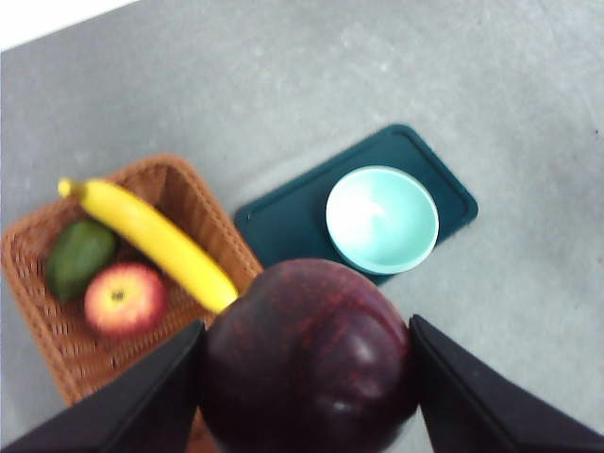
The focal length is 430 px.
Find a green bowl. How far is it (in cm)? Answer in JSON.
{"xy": [382, 220], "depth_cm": 50.7}
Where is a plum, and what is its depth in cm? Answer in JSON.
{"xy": [309, 357], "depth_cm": 9.3}
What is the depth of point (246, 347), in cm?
9.9
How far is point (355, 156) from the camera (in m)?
0.546
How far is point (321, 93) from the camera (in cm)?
58.1
